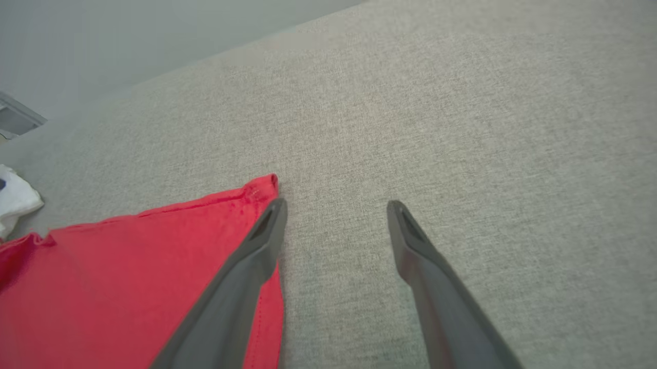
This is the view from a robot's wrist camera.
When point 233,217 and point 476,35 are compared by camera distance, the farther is point 476,35.
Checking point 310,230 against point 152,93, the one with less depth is point 310,230.
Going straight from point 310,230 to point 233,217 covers 51 mm.
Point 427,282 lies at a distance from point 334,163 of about 105 mm.
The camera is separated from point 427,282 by 72 mm.
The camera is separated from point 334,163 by 165 mm.
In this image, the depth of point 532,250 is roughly 117 mm.
